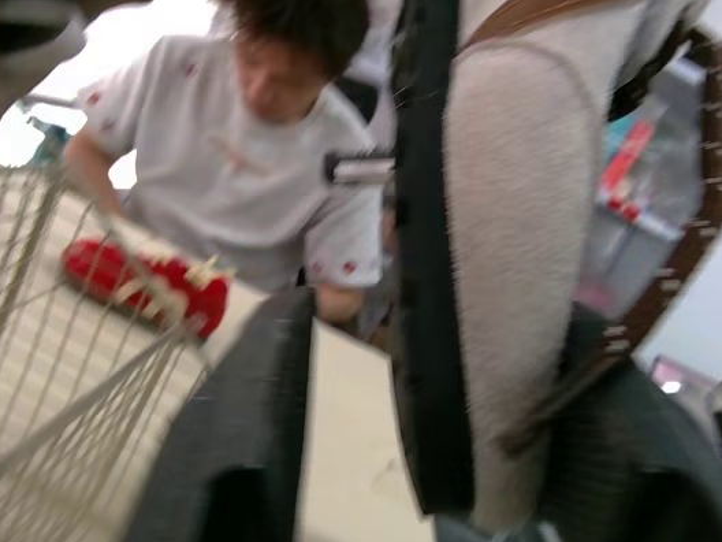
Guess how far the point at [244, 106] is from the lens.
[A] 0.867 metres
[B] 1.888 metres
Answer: [A] 0.867 metres
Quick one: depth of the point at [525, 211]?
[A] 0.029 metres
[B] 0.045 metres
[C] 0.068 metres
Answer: [C] 0.068 metres
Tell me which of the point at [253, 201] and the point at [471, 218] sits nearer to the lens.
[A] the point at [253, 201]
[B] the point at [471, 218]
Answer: [B] the point at [471, 218]
